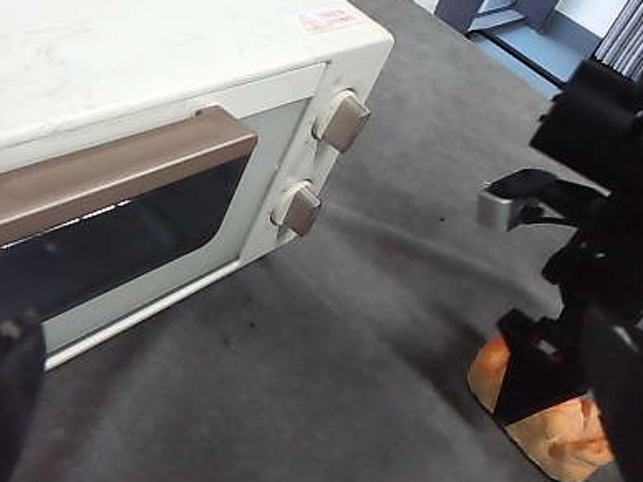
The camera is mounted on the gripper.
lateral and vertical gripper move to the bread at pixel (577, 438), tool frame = right by 16.6 cm, down by 26.9 cm
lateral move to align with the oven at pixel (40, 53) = left by 11.2 cm
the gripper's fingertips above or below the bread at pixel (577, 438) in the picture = above
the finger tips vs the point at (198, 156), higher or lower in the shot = lower
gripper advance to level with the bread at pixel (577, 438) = 28.4 cm
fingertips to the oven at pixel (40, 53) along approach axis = 19.4 cm
